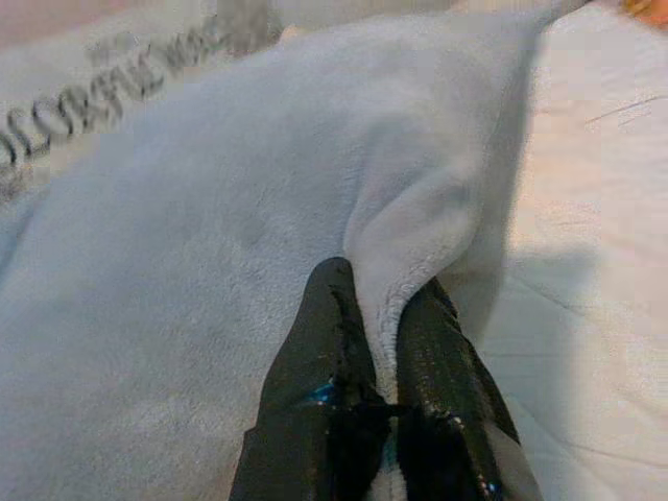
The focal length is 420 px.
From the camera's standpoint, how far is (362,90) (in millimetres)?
132

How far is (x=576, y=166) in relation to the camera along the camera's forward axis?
18.50 inches

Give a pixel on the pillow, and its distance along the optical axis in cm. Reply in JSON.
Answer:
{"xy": [208, 261], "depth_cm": 11.6}

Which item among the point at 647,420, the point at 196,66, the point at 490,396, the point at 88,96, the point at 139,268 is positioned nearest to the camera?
the point at 490,396

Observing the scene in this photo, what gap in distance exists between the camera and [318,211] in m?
0.113

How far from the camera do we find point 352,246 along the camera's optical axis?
93 millimetres

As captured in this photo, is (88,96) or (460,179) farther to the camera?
(88,96)

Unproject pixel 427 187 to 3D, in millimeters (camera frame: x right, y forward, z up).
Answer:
(21, 92, 13)

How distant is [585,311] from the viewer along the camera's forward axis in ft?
1.035

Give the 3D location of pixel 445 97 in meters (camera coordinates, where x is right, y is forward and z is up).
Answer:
(0.035, 0.128, 0.046)

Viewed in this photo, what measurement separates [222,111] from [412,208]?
0.093 m

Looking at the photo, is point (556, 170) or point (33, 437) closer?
point (33, 437)

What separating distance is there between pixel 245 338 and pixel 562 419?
0.808 ft

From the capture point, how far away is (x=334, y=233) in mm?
108

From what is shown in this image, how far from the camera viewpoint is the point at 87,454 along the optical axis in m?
0.086

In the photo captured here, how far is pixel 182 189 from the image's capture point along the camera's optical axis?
0.439 ft

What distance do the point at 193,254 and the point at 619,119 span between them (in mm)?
576

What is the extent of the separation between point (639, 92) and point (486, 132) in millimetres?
572
